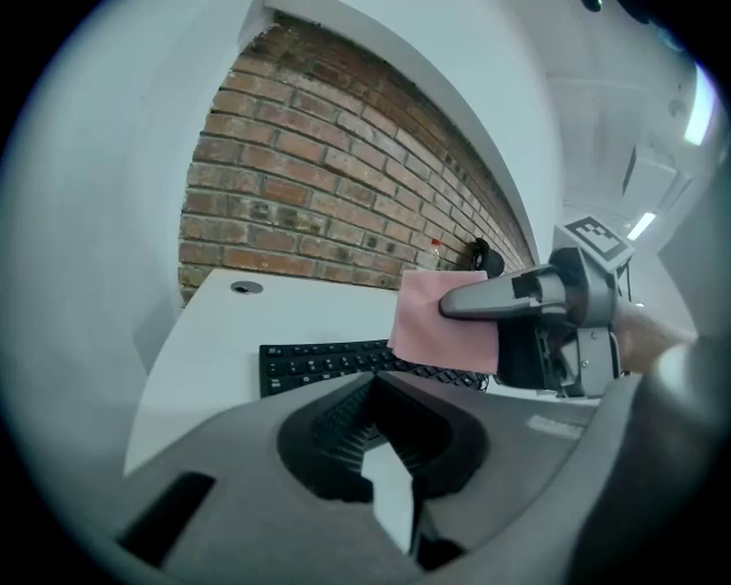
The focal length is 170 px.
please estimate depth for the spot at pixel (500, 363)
Approximately 5 in

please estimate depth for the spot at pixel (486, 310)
Approximately 5 in

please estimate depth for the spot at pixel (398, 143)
Approximately 17 in

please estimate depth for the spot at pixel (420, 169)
Approximately 20 in

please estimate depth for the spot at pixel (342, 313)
Approximately 14 in

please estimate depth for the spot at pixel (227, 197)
Approximately 11 in

